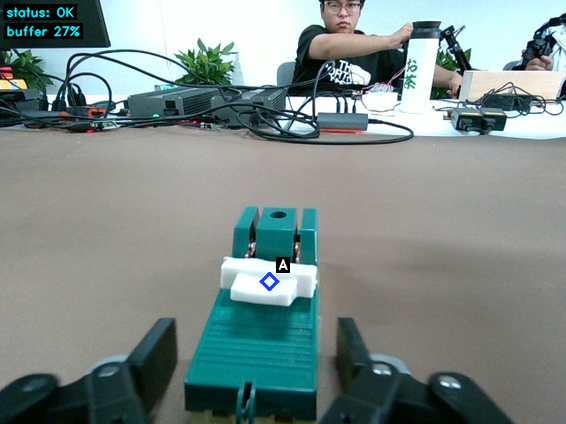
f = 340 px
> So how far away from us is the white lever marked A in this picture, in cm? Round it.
14 centimetres
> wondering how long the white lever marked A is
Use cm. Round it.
4 centimetres
